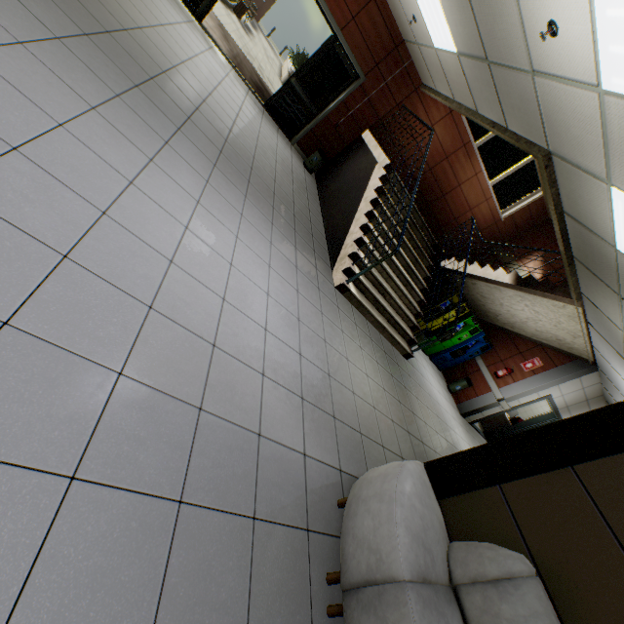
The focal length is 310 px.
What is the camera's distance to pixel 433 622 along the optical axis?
167 centimetres

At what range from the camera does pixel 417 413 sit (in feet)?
17.9

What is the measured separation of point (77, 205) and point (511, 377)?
961 cm

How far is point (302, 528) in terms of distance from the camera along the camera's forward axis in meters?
2.07

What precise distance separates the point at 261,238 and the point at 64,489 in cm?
307

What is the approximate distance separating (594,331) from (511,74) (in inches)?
200

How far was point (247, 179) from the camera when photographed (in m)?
4.38

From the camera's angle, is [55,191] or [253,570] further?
[55,191]

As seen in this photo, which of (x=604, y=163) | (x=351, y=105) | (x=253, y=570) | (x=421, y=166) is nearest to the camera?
(x=253, y=570)

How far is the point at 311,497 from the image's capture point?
7.50 feet

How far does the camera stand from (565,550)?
201cm

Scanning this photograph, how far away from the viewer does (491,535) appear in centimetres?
227

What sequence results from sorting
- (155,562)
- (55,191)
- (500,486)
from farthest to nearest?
(500,486) > (55,191) > (155,562)

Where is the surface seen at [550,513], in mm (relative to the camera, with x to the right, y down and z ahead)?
(1637, 1383, 2143)

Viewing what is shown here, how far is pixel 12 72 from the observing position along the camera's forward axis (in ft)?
6.55

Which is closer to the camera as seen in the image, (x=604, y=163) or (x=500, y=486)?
(x=500, y=486)

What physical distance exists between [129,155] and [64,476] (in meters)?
2.38

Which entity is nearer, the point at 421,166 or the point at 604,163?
the point at 604,163

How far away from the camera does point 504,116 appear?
450 cm

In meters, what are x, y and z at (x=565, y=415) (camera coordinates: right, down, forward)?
(7.40, 3.04, 9.12)

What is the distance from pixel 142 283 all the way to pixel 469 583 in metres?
2.85

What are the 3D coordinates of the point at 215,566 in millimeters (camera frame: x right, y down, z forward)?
(-467, 1240, 1518)

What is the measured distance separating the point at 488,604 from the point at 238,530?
1.60 meters
